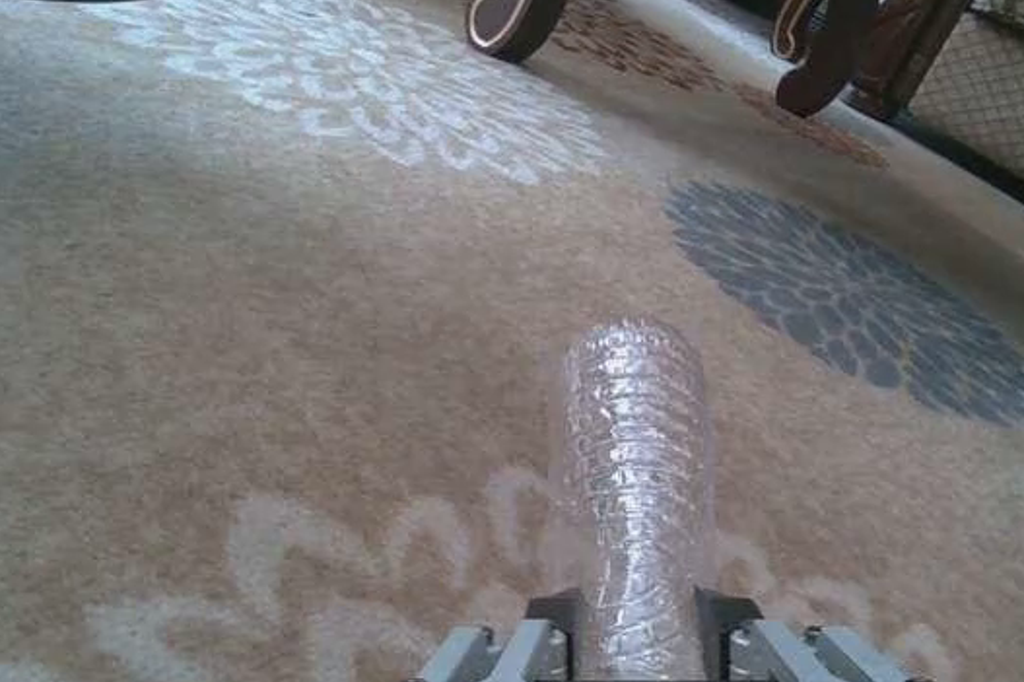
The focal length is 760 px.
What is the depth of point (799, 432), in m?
0.44
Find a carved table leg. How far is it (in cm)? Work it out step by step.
Location: (513, 16)
Endpoints: (467, 15), (560, 15)
Size in pixels = 560 − 467 = 93 px
Physical size ≈ 10.5 cm
Distance = focal length × physical size / size in pixels = 760 × 10.5 / 93 = 85.8 cm
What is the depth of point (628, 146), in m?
0.77
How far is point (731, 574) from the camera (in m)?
0.32
